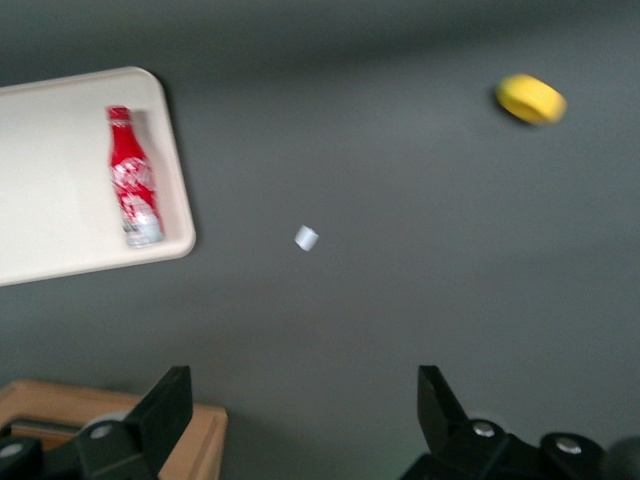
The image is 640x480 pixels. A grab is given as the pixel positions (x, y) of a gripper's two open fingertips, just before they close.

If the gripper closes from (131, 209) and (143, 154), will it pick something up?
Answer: No

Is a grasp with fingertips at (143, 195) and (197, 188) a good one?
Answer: No

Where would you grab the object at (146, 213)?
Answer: [[110, 183], [165, 179]]

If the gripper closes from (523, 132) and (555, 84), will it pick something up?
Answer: Yes

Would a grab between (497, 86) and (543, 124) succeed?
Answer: Yes

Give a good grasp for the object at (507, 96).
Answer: [[507, 123], [543, 77]]

